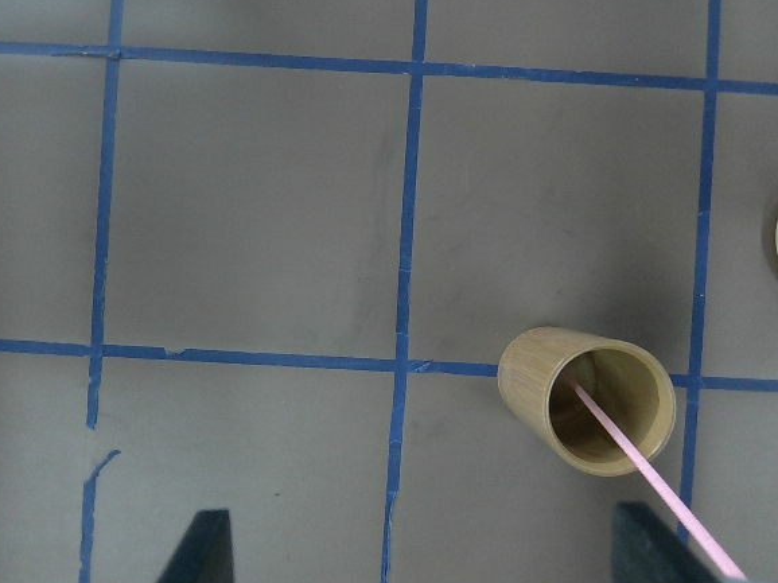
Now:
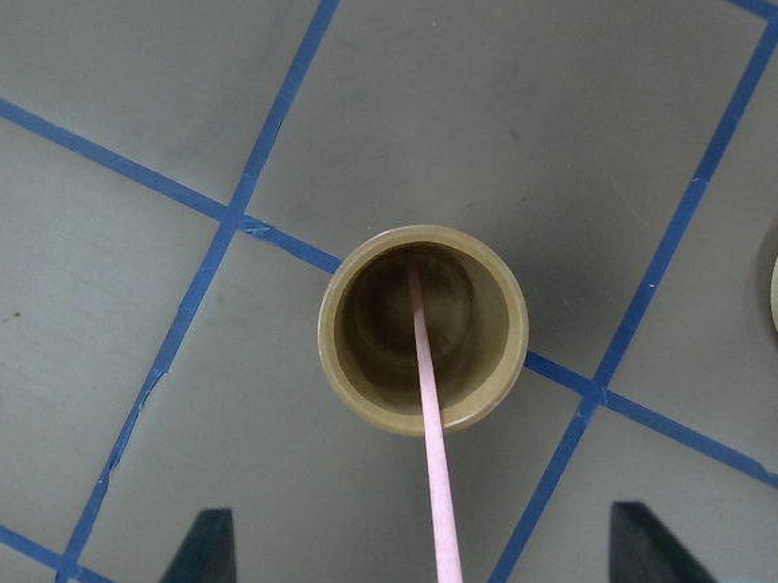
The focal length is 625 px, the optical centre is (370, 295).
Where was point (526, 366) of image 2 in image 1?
hidden
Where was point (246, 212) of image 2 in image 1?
[409, 358]
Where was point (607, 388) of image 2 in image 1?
[701, 375]
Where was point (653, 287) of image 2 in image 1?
[703, 296]
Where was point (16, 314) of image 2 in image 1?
[276, 494]
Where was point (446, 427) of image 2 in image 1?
[648, 458]
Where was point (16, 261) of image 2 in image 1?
[262, 457]
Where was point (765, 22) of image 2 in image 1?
[702, 92]
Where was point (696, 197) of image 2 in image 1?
[706, 224]
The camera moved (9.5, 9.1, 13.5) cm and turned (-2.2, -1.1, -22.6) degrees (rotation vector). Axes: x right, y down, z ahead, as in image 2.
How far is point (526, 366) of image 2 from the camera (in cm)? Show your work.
Same point in image 1: hidden, so can't triangulate
Depth ≈ 36.4 cm
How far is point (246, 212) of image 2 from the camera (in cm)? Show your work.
Same point in image 1: (409, 358)
Lens distortion: small
Corrected for the turn = (409, 358) rotated by (2.2, 1.1, 22.6) degrees = (398, 347)
Shift in x = 398 − 246 = 152 px
Pixels from centre = 398 − 370 = 28 px
Depth = (focal length × move right − pixels from centre × move ahead) / shift = (625 × 9.5 − 28 × 13.5) / 152 = (5937.5 − 378) / 152 = 5559.5 / 152 = 36.6 cm
